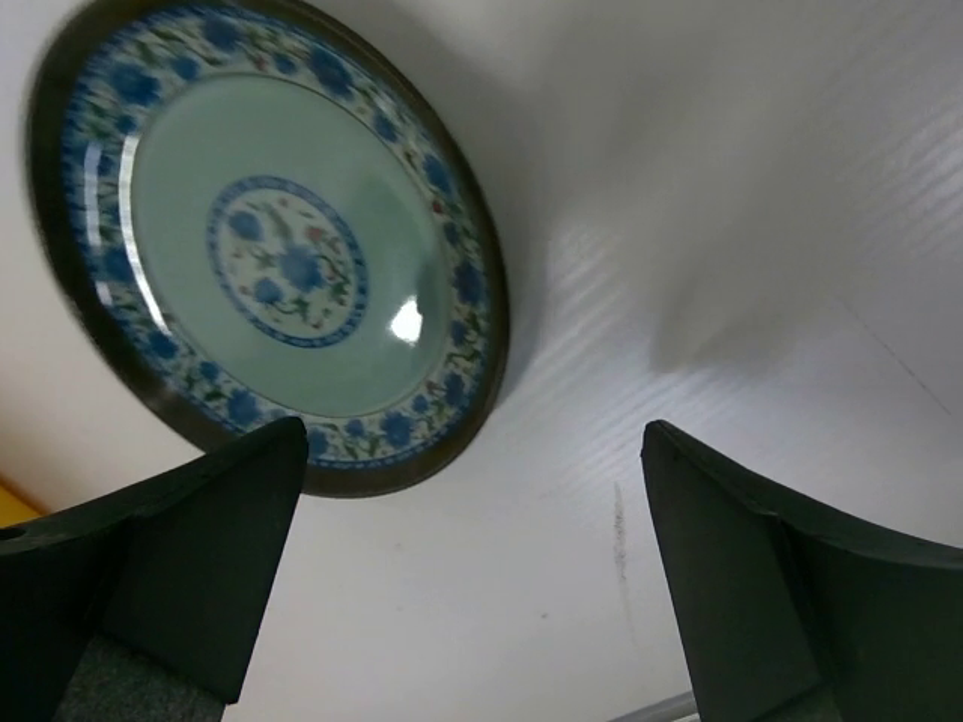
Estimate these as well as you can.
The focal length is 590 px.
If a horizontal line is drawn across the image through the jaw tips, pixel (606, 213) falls above it.
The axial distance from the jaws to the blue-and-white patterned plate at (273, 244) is 5.4 centimeters.
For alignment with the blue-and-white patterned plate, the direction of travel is left.
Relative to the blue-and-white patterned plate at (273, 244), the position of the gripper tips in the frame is lower.
